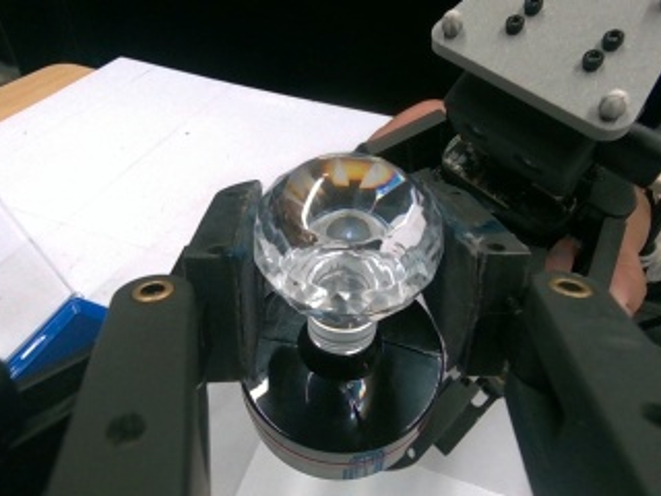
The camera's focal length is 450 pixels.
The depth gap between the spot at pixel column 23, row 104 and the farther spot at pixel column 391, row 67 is 30.3 cm.
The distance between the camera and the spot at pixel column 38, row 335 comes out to 22.8 cm.
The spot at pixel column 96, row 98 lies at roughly 46.0 cm from the camera.
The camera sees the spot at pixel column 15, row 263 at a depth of 28.4 cm.
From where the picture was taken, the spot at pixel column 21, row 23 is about 110.6 cm away.
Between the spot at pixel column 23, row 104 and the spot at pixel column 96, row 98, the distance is 8.0 cm.
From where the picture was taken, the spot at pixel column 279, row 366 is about 10.4 cm away.
